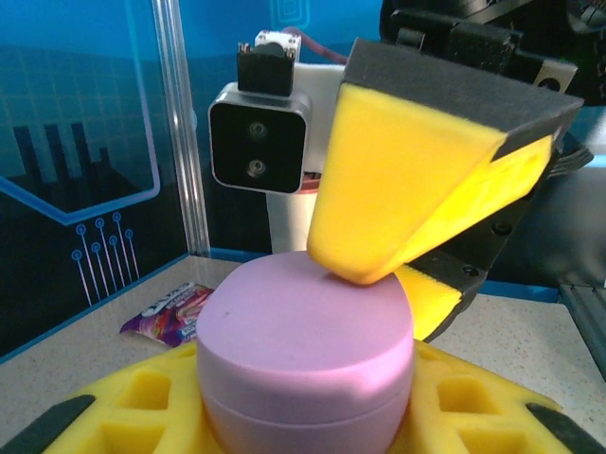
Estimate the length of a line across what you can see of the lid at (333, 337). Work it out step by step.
Actual size ≈ 3.4 cm
Endpoints: (197, 337), (412, 337)
Size in the image = 412 − 197 = 215 px
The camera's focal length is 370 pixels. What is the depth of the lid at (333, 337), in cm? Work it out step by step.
Distance = focal length × actual size ÷ size in the image = 370 × 3.4 ÷ 215 = 5.9 cm
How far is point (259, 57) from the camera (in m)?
0.15
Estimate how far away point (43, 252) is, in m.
0.56
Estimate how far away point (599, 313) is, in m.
0.52
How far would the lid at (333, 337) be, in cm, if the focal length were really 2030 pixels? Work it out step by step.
Distance = focal length × actual size ÷ size in the image = 2030 × 3.4 ÷ 215 = 32.1 cm
